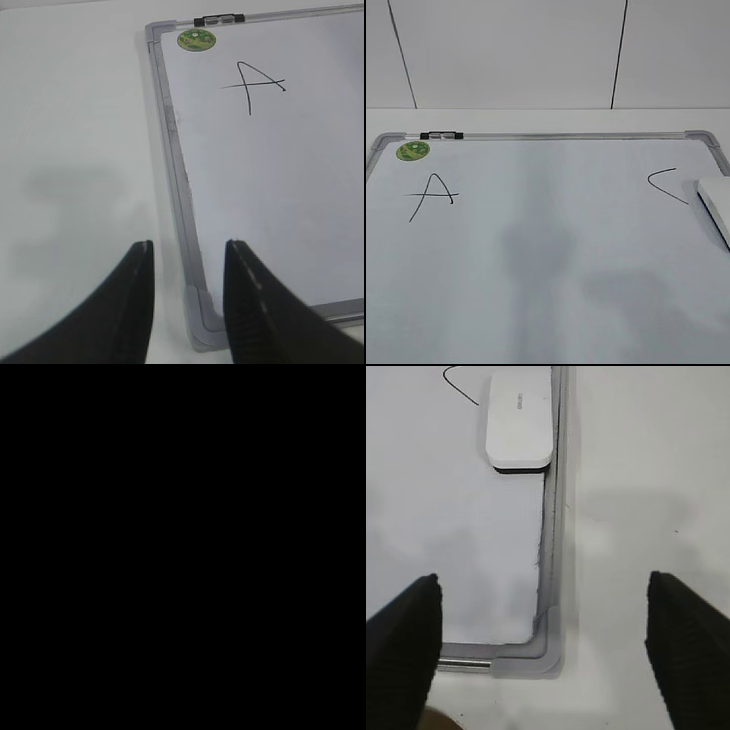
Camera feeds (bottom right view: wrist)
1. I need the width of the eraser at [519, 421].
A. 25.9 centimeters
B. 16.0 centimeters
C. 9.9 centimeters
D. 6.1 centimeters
D
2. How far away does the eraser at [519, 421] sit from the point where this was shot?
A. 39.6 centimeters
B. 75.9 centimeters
A
